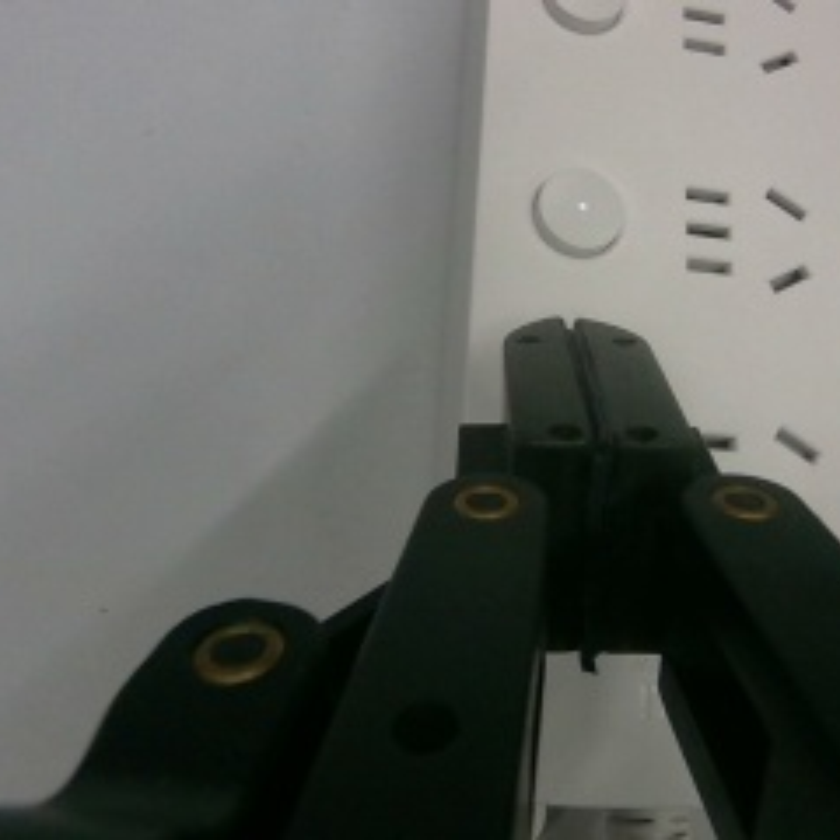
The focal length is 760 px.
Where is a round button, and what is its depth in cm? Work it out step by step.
Pixel: (579, 204)
Opposite edges: (537, 213), (621, 213)
Span in pixels = 621 - 537 = 84 px
True span ≈ 1.4 cm
Depth = focal length * true span / span in pixels = 760 * 1.4 / 84 = 12.7 cm
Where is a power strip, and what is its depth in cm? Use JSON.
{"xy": [659, 211], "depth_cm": 12.8}
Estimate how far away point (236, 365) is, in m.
0.139
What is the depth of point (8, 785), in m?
0.119
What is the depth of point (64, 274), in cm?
13.8
